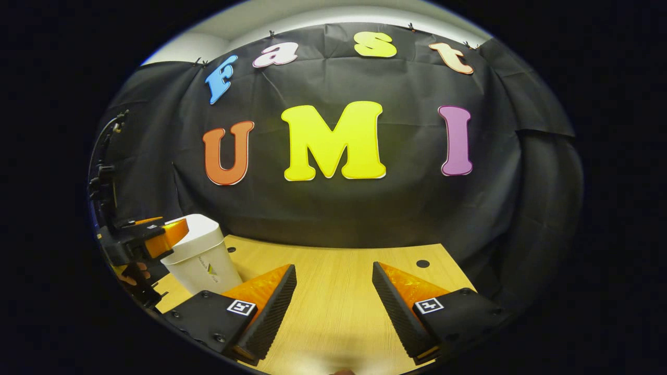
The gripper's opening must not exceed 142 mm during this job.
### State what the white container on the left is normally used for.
Holding trash

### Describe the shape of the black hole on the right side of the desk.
It is round, looking like an oval from this angle.

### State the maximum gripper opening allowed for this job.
142 mm

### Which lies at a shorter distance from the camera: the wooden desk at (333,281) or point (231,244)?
wooden desk at (333,281)

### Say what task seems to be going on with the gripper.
The gripper is held open over the desk with nothing between its fingers, so no clear task is under way.

